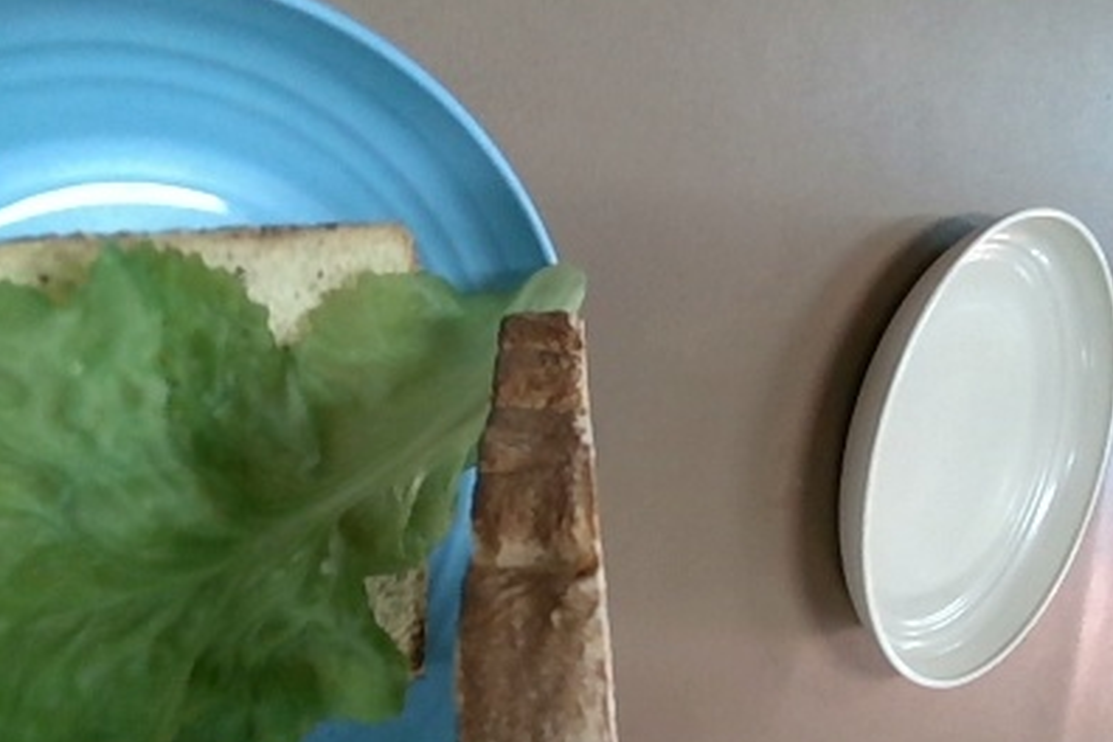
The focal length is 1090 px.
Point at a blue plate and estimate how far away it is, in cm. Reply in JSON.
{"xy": [60, 46], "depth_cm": 19.2}
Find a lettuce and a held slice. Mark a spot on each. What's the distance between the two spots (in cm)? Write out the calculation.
Lettuce: pixel (35, 546), depth ≈ 19.3 cm
Held slice: pixel (541, 633), depth ≈ 13.1 cm
Gap in the image plane ≈ 9.6 cm
Depth gap = 19.3 − 13.1 = 6.2 cm
Straight-line distance = √(gap in the image plane² + depth gap²) = √(9.6² + 6.2²) = 11.4 cm
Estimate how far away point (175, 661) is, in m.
0.208
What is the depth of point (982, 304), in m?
0.443
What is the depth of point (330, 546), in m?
0.229
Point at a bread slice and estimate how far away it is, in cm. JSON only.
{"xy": [310, 268], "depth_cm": 22.8}
